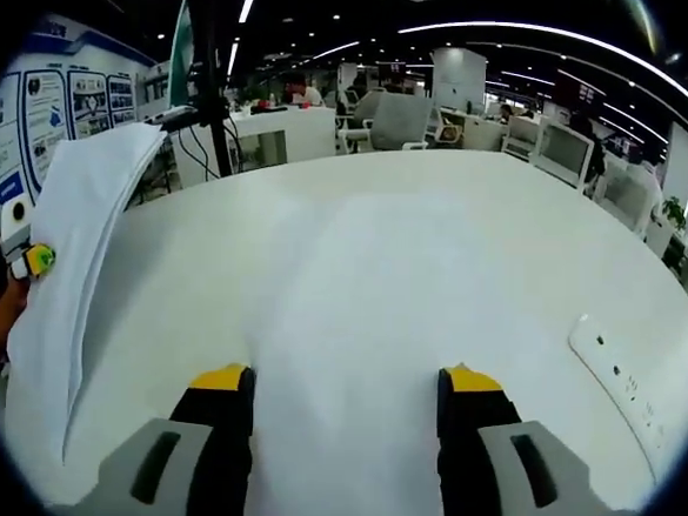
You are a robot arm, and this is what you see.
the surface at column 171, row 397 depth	10 cm.
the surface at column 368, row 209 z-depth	26 cm.
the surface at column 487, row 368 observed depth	11 cm.
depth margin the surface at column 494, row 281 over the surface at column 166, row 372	6 cm.
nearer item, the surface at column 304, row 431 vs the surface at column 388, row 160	The surface at column 304, row 431.
